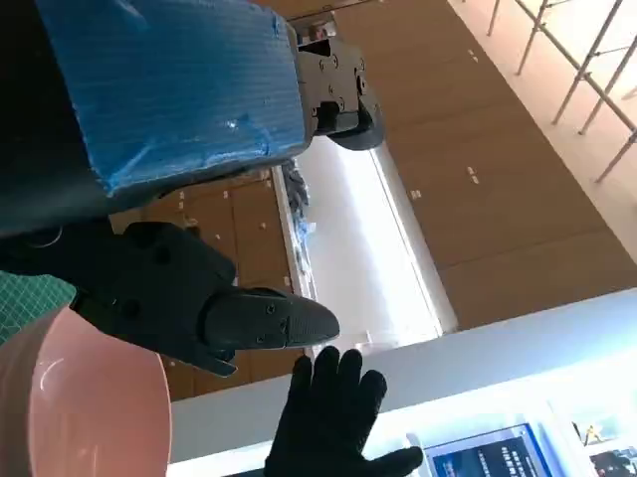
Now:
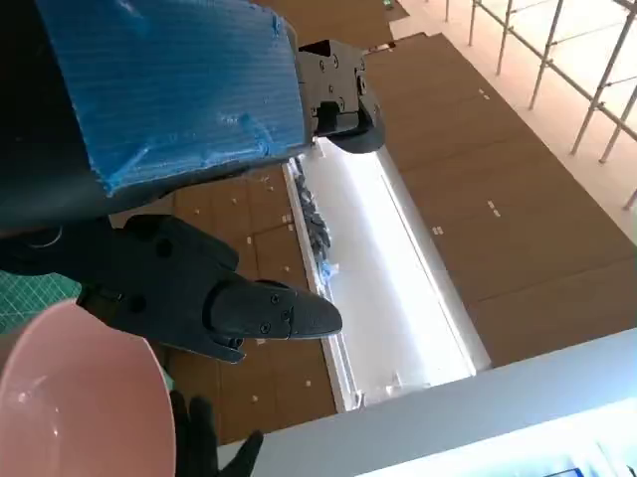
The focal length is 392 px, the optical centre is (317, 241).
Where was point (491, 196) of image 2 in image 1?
[471, 161]
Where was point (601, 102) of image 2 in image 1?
[588, 72]
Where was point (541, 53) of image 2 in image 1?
[535, 15]
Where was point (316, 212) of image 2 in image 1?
[295, 168]
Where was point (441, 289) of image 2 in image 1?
[415, 252]
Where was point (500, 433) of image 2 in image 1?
[461, 392]
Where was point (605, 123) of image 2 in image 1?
[589, 94]
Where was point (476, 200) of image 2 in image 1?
[456, 165]
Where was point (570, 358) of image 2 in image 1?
[533, 324]
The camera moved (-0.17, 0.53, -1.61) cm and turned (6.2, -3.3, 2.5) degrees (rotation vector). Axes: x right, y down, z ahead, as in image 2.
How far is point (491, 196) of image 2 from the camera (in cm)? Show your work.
Match in image 1: (471, 161)
Lens distortion: small
Without the rotation = (471, 161) rotated by (-6.2, 3.3, -2.5) degrees = (492, 196)
Parallax in x = 492 − 491 = 1 px, too small to triangulate
Depth ≈ 221.5 cm
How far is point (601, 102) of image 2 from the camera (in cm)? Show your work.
Match in image 1: (588, 72)
Lens distortion: small
Without the rotation = (588, 72) rotated by (-6.2, 3.3, -2.5) degrees = (603, 103)
Parallax in x = 603 − 601 = 2 px, too small to triangulate
Depth ≈ 270.8 cm
